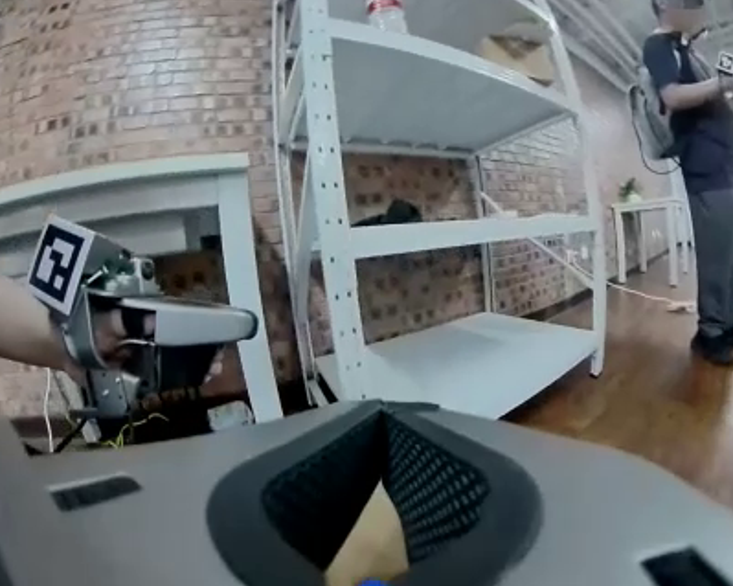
Out of the surface at (528, 98) and the surface at (188, 215), which one is the farther away? -> The surface at (528, 98).
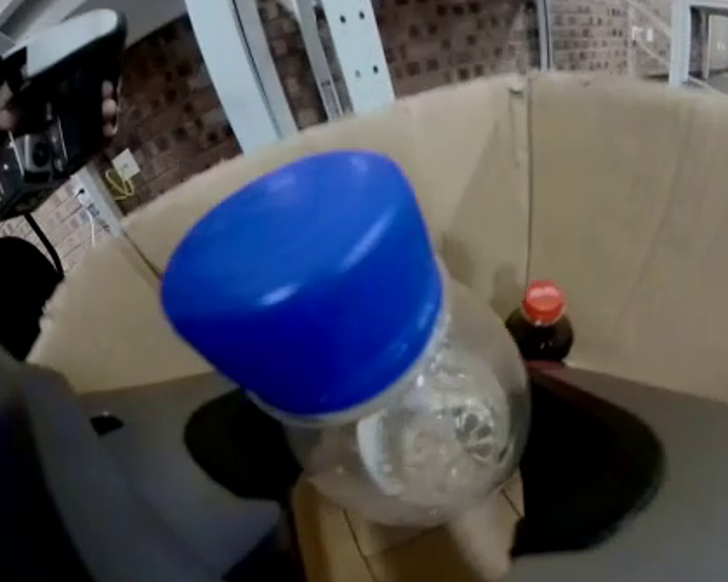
Out of the surface at (600, 16) and the surface at (364, 51), which one is the farther away? -> The surface at (600, 16).
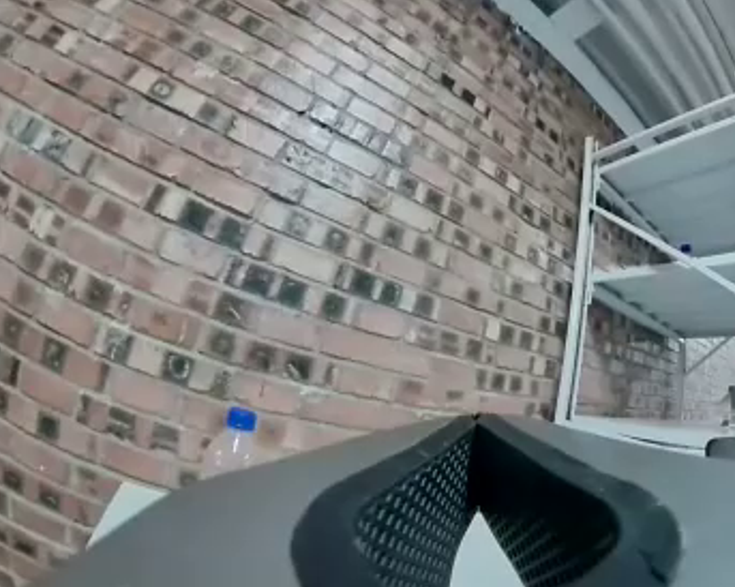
Out of the surface at (601, 211) and the surface at (191, 330), which one is the farther away? -> The surface at (601, 211).
